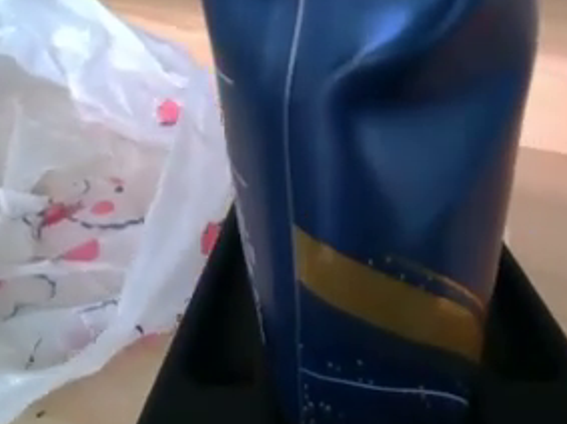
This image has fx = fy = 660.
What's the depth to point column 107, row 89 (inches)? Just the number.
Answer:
17.9
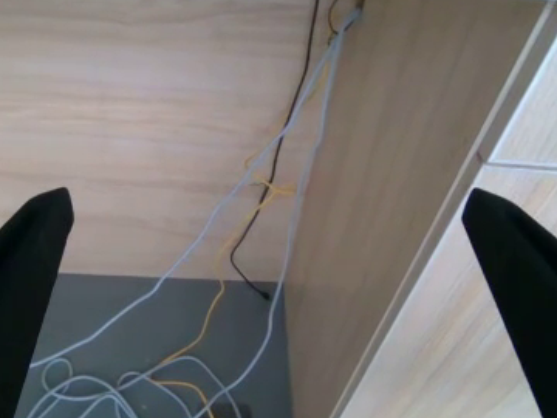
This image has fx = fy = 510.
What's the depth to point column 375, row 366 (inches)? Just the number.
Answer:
25.9
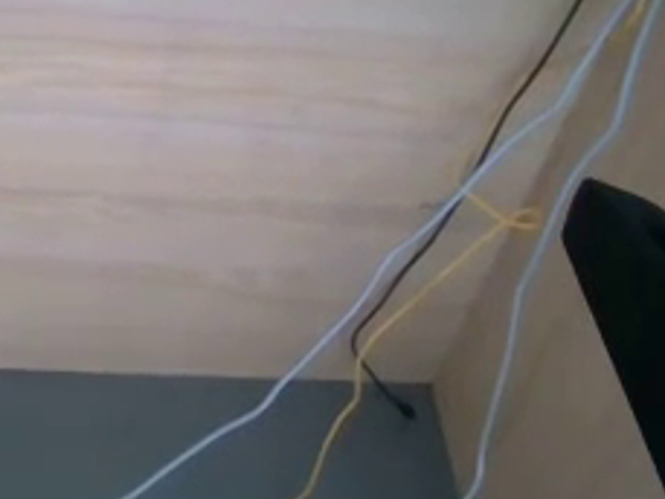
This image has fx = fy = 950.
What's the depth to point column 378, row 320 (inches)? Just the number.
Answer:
49.8
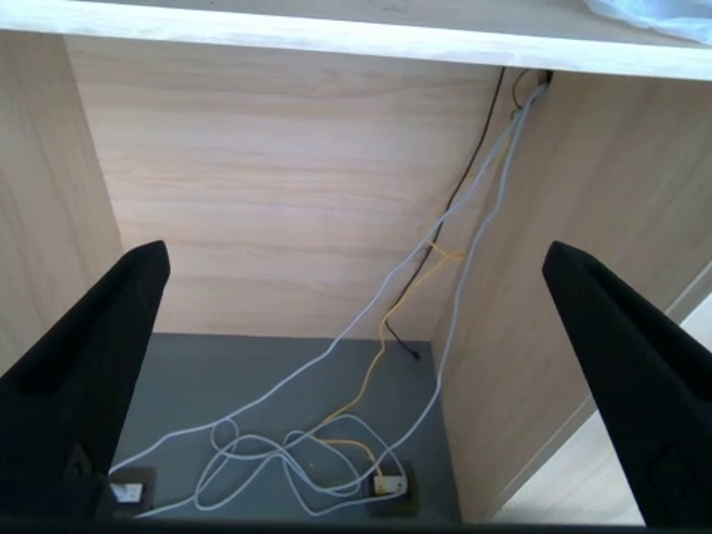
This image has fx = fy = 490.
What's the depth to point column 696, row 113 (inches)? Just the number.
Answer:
20.9
